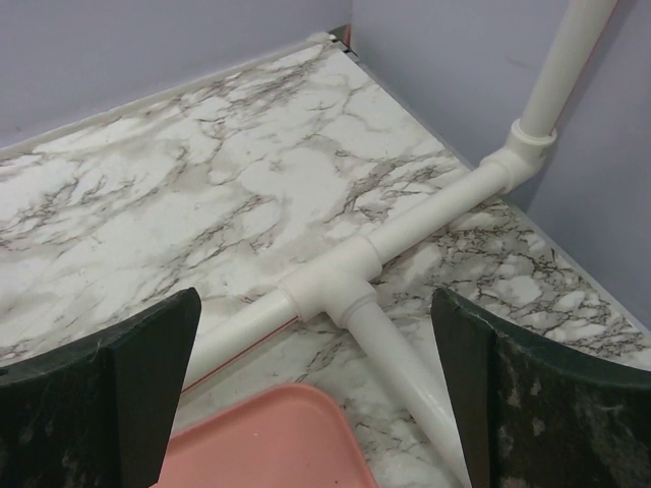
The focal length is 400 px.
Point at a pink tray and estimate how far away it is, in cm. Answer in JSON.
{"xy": [288, 437], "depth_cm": 23.5}
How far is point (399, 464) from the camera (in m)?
0.226
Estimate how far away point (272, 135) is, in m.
0.389
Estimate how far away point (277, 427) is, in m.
0.238
